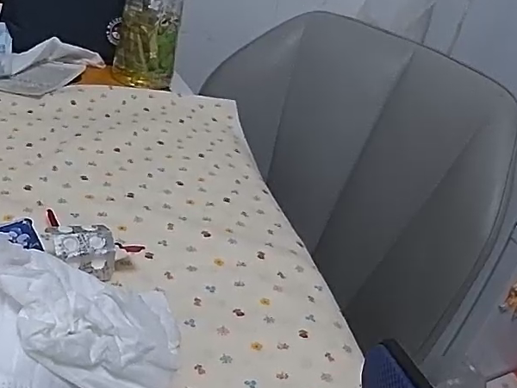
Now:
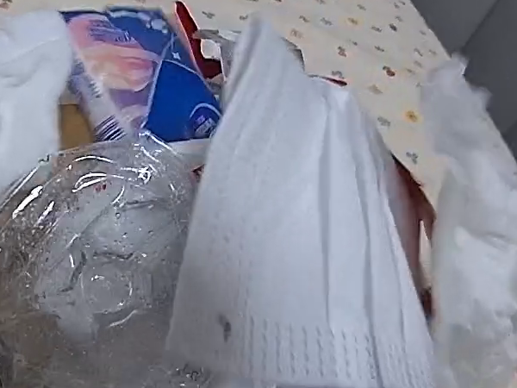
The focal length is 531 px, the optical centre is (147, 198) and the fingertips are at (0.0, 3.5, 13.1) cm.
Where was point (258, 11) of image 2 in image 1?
[112, 208]
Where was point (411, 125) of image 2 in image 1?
[216, 268]
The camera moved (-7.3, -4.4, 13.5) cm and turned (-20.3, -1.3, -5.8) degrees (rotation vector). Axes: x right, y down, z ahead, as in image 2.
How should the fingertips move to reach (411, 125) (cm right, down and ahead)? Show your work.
Match in image 1: (216, 268)
Lens distortion: too large to triangulate
Estimated depth ≈ 24.4 cm
Right of the camera ≈ 13.4 cm
Down from the camera ≈ -3.7 cm
From the fingertips = (right, down, depth) − fingertips = (13.4, -3.7, 24.4) − (0.0, 3.5, 13.1) = (13.4, -7.2, 11.3) cm
Between the fingers? no
